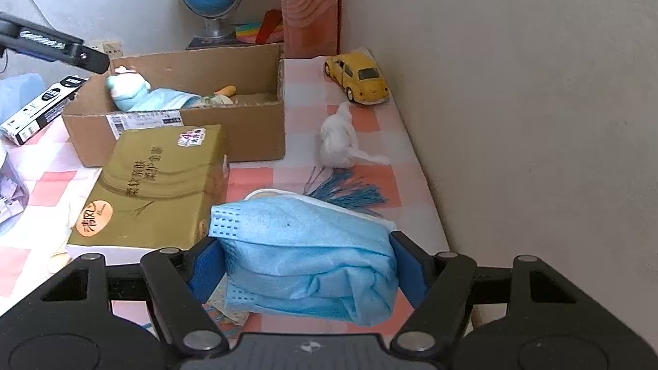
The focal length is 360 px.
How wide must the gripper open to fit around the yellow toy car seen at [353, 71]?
Around 5.1 cm

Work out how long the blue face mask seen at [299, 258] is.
Around 5.8 cm

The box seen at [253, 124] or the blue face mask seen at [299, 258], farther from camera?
The box

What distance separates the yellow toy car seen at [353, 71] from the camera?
Around 42.3 cm

